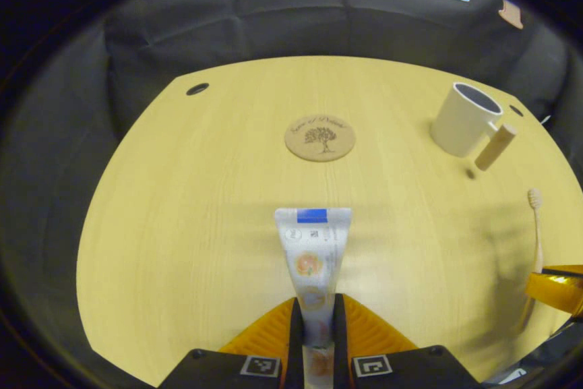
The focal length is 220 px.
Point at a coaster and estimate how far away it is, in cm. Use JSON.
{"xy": [319, 135], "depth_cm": 28.5}
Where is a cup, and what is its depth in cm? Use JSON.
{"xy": [469, 114], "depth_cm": 21.4}
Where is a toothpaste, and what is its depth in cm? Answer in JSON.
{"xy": [307, 257], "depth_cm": 10.7}
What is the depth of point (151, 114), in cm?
35.4
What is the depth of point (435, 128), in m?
0.286
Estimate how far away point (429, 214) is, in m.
0.228
